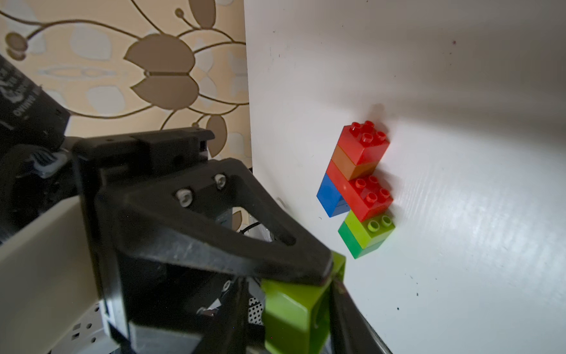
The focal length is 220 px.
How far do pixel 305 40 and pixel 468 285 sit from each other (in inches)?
10.50

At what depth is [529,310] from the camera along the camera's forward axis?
0.12 meters

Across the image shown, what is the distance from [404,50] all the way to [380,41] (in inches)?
0.99

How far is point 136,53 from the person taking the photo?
46.1 centimetres

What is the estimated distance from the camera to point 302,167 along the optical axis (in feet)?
1.04

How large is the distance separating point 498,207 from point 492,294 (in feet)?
0.18

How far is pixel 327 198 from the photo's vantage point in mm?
240

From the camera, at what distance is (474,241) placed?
140 millimetres

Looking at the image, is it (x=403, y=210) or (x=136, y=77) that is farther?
(x=136, y=77)

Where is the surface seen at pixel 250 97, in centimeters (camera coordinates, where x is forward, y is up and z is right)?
(47.3, 16.5, -7.1)

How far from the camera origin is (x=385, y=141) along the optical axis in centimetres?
18.4

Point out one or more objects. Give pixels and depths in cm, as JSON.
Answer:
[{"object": "lime brick", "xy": [295, 316], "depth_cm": 8.4}]

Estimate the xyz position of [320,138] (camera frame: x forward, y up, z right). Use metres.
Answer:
(0.267, 0.045, 0.047)

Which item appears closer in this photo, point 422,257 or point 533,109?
point 533,109

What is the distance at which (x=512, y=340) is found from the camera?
134mm

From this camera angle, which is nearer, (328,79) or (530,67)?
(530,67)

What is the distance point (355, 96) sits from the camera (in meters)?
0.21

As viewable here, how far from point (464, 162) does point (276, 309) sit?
0.460 ft
